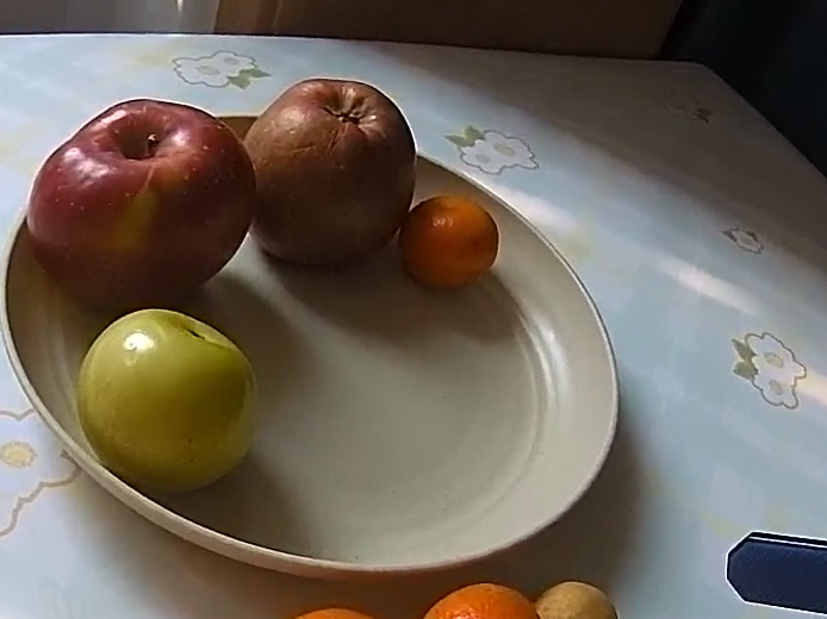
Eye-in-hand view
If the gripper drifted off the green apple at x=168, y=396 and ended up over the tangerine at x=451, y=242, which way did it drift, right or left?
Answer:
right
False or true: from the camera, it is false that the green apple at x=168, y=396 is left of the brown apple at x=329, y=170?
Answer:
false
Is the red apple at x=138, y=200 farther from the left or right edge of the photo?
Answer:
right
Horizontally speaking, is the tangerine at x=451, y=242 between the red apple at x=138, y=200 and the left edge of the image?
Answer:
no
